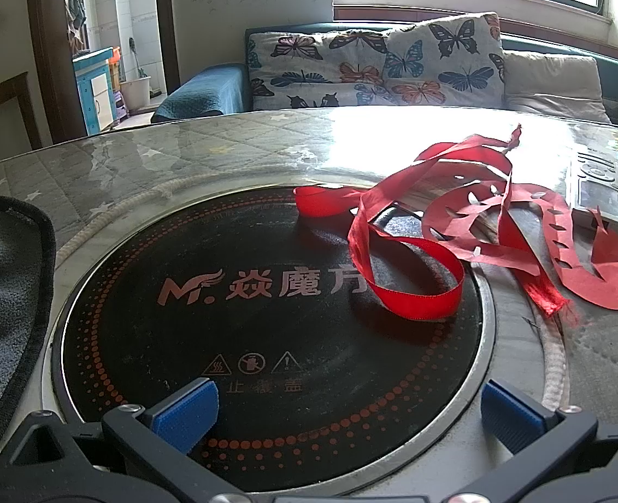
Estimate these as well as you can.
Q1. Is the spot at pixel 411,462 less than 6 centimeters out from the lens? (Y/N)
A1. N

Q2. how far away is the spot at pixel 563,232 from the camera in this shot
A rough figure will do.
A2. roughly 0.23 meters

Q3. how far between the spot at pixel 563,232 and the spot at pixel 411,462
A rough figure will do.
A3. roughly 0.19 meters

